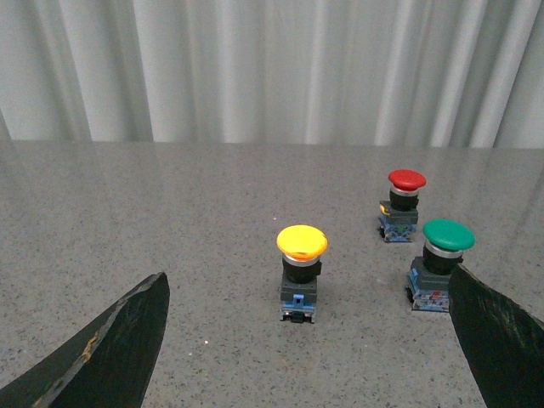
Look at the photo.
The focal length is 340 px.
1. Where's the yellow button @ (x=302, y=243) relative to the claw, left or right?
Right!
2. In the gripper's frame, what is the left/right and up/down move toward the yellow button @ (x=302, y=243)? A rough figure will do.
It's 1 in to the right and 3 in down.
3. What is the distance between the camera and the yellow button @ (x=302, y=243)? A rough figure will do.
Roughly 10 in from the viewpoint.
